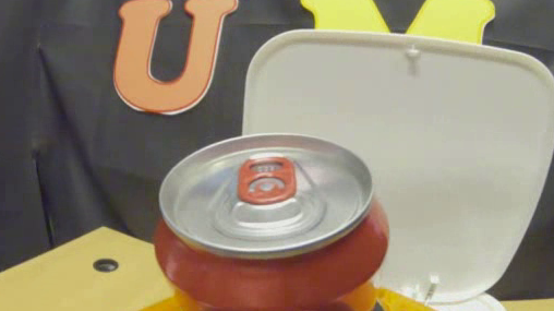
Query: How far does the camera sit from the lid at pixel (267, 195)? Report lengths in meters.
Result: Its depth is about 0.089 meters.
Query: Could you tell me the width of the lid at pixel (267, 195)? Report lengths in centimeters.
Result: About 5.6 centimeters.
